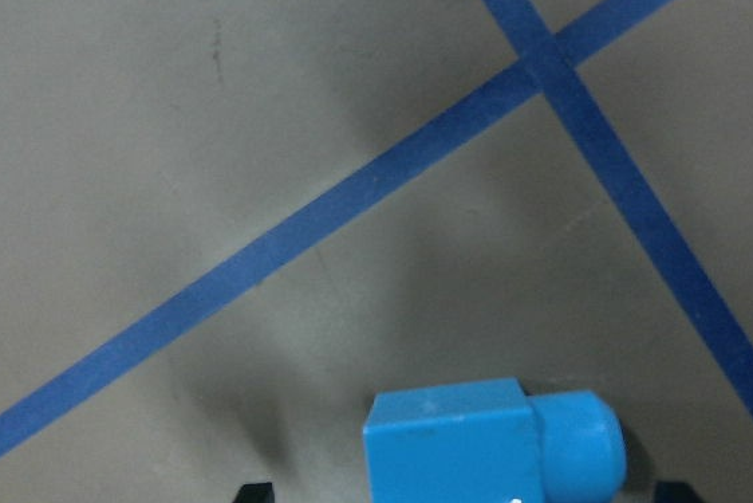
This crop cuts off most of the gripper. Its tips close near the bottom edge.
Question: For the tool to point directly at the blue block at pixel (472, 462), does it move up or down in the camera picture?
Answer: up

